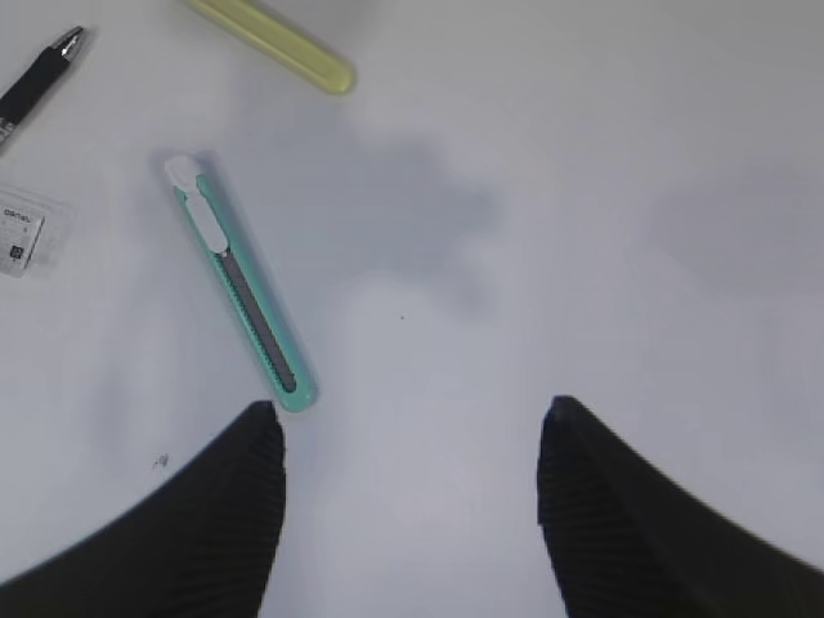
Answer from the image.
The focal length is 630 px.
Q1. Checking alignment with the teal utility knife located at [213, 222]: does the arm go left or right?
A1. Left

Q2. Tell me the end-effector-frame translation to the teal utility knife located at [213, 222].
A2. Left by 8.5cm, then down by 2.0cm, then forward by 17.5cm

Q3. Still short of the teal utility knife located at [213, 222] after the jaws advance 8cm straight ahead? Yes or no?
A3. Yes

